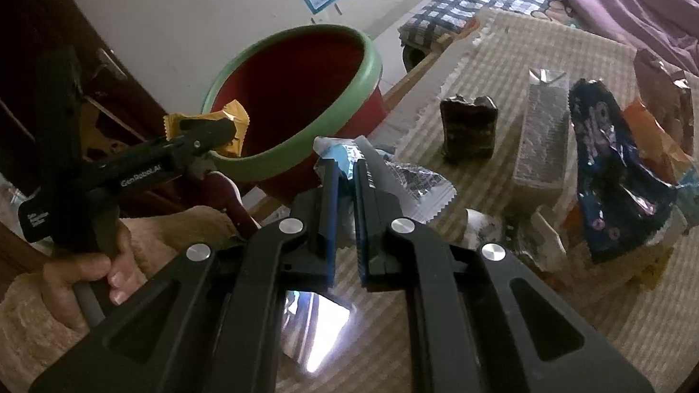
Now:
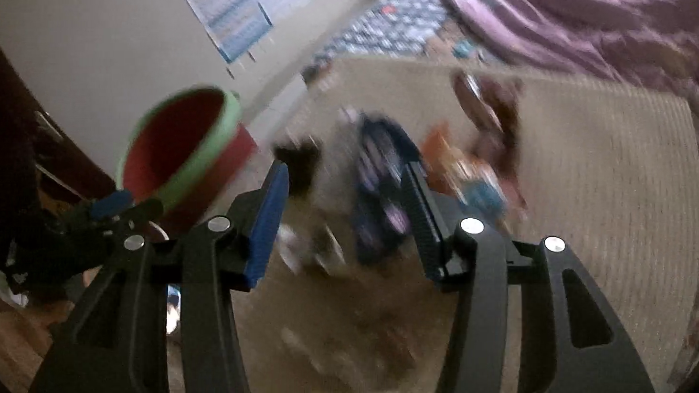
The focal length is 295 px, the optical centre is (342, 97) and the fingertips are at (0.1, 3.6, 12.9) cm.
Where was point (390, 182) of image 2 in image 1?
[618, 164]
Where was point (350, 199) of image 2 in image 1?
[567, 179]
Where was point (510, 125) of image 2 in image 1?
[686, 115]
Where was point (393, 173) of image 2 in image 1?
[616, 152]
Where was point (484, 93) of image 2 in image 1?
[666, 77]
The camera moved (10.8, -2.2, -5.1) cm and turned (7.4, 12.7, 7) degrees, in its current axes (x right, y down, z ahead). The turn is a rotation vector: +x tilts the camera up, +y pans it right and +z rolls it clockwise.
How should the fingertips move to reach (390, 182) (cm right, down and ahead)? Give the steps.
Same point in image 1: (618, 164)
Lens distortion: too large to triangulate
Estimated depth ≈ 20.0 cm
Right of the camera ≈ 3.4 cm
Down from the camera ≈ 6.0 cm
From the fingertips = (right, down, depth) − fingertips = (3.4, 6.0, 20.0) − (0.1, 3.6, 12.9) = (3.3, 2.4, 7.1) cm
Would the fingertips close on that exact spot? no
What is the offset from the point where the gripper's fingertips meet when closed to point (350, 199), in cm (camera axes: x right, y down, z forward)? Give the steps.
Same point in image 1: (567, 179)
Lens distortion: too large to triangulate
Estimated depth ≈ 21.9 cm
Right of the camera ≈ 0.6 cm
Down from the camera ≈ 7.9 cm
From the fingertips = (right, down, depth) − fingertips = (0.6, 7.9, 21.9) − (0.1, 3.6, 12.9) = (0.5, 4.3, 9.0) cm
Would the fingertips close on that exact spot? no
